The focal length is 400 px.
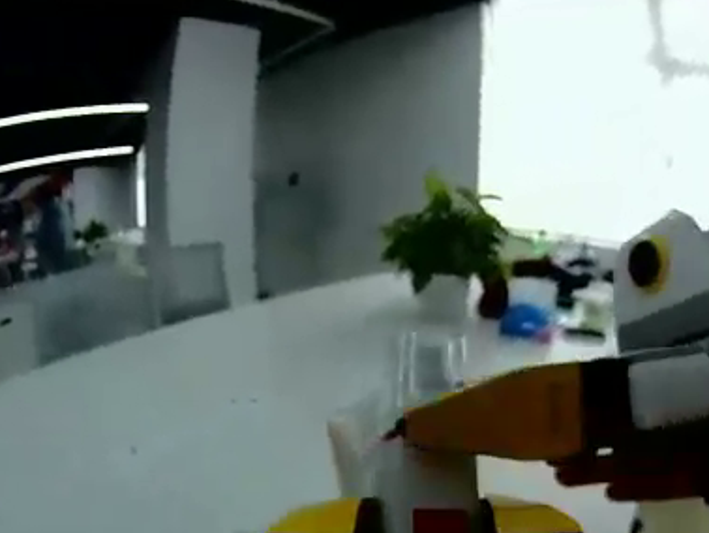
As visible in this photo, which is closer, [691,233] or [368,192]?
[691,233]

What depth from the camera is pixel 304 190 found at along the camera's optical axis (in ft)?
10.835

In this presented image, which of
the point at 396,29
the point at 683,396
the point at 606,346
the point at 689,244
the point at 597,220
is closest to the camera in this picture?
the point at 683,396

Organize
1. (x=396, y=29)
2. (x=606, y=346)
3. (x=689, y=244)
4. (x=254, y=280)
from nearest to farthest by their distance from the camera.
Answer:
1. (x=689, y=244)
2. (x=606, y=346)
3. (x=396, y=29)
4. (x=254, y=280)

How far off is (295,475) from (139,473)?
0.739ft

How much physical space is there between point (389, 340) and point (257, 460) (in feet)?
1.594

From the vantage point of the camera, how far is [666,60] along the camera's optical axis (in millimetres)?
1484

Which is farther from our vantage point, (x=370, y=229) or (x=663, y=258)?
(x=370, y=229)

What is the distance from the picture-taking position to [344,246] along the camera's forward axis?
3.118m

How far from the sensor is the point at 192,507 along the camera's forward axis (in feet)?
1.235

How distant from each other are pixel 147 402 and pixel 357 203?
8.195 ft

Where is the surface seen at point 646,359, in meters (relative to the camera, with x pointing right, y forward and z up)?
(0.087, 0.094, -0.025)

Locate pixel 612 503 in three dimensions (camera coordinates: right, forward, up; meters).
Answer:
(0.288, 0.321, -0.262)

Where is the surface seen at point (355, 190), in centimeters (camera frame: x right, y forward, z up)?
(-0.1, 298.0, 57.3)

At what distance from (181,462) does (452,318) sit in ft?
2.491

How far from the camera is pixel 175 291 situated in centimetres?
189.8

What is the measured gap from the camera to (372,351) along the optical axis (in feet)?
2.741

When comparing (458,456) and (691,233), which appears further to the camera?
(691,233)

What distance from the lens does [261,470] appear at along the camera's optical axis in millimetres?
452

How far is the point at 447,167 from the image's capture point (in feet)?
8.179

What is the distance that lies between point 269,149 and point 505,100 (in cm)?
215.6

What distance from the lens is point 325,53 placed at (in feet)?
9.998

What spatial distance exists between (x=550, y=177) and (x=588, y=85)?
62.3 cm
